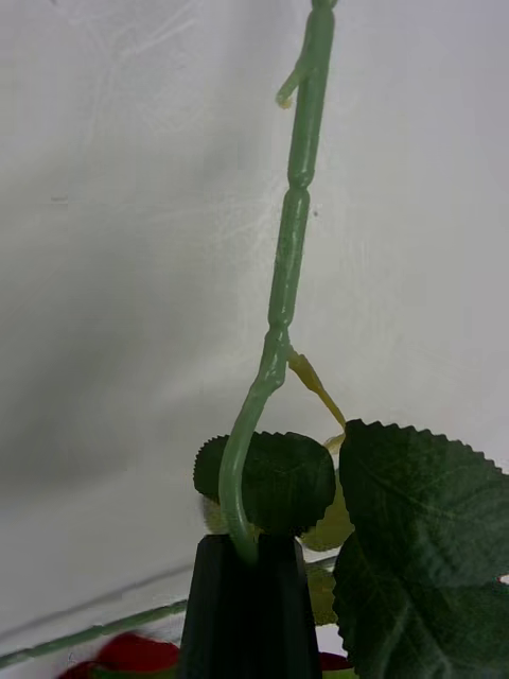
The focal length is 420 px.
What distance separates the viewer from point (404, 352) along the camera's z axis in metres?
0.203

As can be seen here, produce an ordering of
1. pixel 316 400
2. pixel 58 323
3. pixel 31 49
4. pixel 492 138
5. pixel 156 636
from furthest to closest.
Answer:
pixel 156 636
pixel 316 400
pixel 492 138
pixel 58 323
pixel 31 49

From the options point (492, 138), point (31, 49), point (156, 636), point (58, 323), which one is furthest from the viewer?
point (156, 636)

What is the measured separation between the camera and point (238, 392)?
0.176 metres

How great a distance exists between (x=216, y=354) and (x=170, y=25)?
0.339 feet

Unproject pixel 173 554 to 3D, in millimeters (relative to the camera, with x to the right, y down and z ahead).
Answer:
(-41, 112, 216)

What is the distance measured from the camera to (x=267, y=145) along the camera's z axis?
5.06 inches

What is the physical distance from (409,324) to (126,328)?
5.02 inches

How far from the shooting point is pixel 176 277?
0.140 metres

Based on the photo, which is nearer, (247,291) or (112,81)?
(112,81)

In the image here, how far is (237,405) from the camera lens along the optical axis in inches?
7.06

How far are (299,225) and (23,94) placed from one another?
8.8cm

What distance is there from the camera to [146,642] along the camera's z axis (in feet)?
0.792

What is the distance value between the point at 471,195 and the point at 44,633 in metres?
0.289

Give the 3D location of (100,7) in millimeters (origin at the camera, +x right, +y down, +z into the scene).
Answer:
(-36, -79, 98)

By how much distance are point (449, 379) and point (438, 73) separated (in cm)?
15.1

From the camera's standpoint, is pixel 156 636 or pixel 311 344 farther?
pixel 156 636

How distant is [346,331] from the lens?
0.181m

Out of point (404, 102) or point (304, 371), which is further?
point (304, 371)

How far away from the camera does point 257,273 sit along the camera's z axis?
0.150 metres

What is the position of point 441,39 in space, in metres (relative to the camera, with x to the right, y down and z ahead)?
(0.061, -0.097, 0.132)

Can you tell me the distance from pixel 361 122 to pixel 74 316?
113mm

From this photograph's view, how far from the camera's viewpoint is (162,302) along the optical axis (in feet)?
0.467
